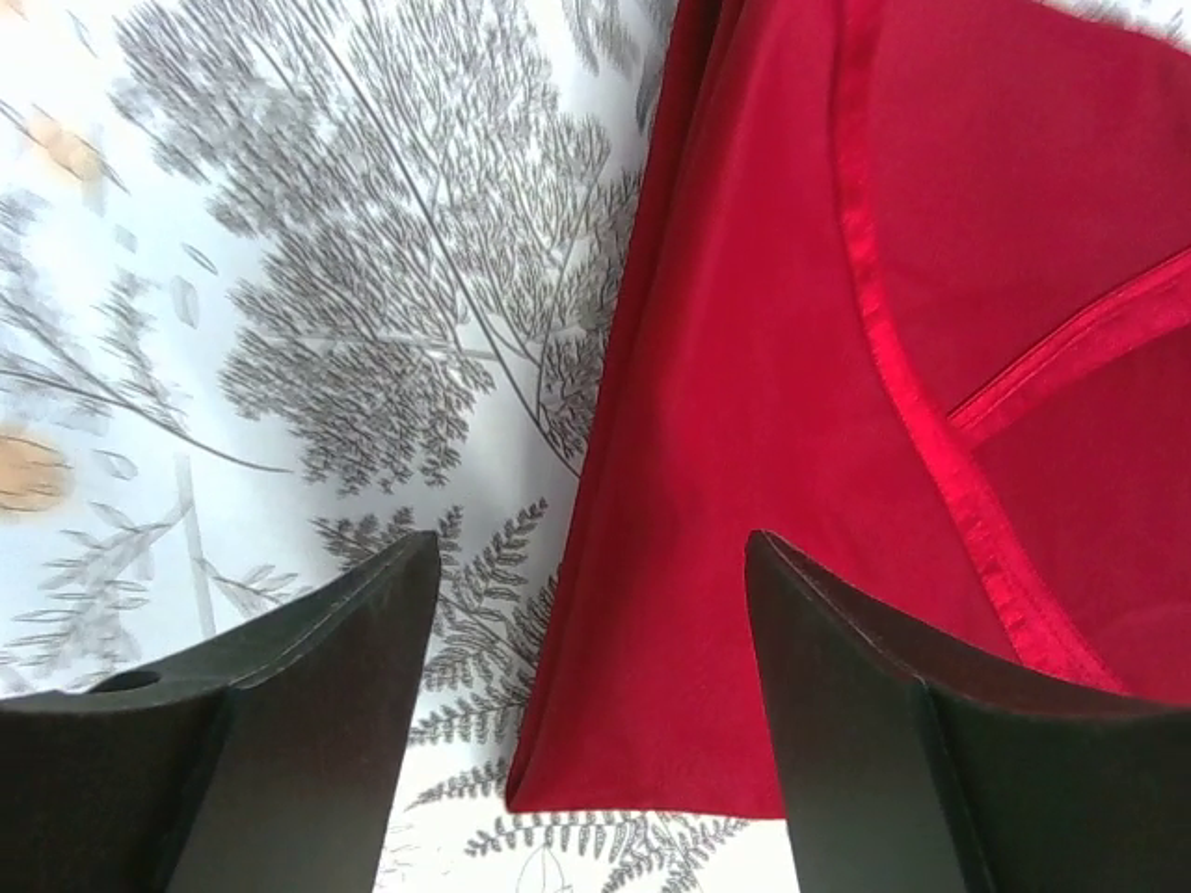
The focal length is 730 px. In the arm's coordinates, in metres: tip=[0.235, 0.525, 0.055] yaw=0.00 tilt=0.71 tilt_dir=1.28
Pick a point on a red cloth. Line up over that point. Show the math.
Red cloth: pixel (899, 352)
Spot straight below the gripper: (557, 503)
Offset right in the picture ~ 0.092 m
Offset up in the picture ~ 0.036 m
Picture right, in the arm's axes = (cos(yaw), sin(yaw)) = (cos(0.00), sin(0.00)) = (1.000, 0.000)
Picture up, in the arm's axes = (-sin(yaw), cos(yaw)) = (0.000, 1.000)
Move = offset right * picture right + offset up * picture up = 0.092 * (1.000, 0.000) + 0.036 * (0.000, 1.000) = (0.092, 0.036) m
Goal = tip + move = (0.235, 0.525) + (0.092, 0.036) = (0.327, 0.561) m
Distance to move = sqrt(0.092**2 + 0.036**2) = 0.099 m
Lined up before the move (within 0.02 m)? 0.099 >= 0.02, so no
